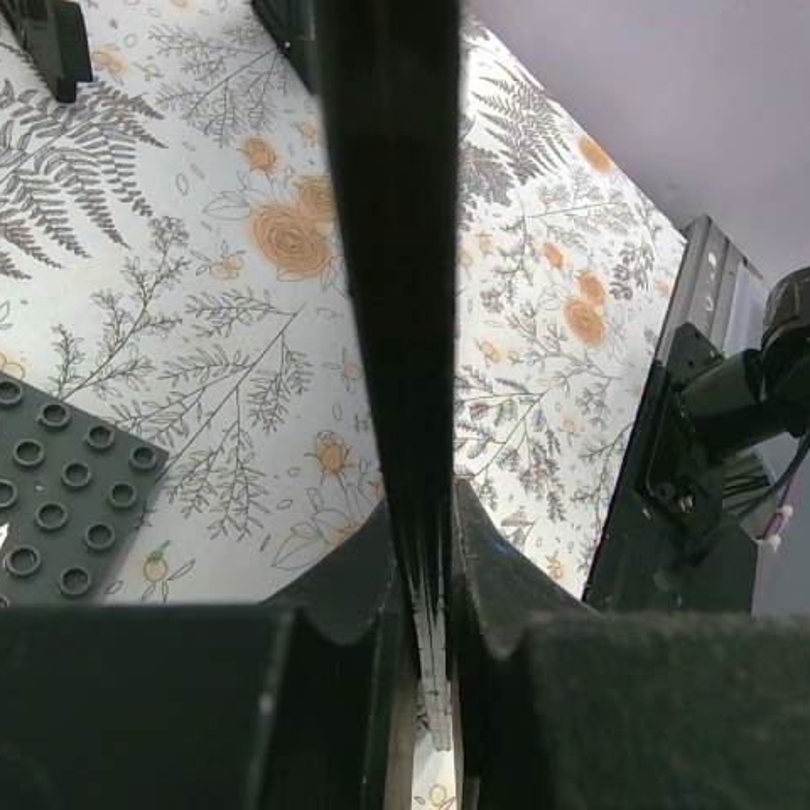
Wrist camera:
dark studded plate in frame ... Yes
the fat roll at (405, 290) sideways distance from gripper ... Not visible
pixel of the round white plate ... No round white plate in this image
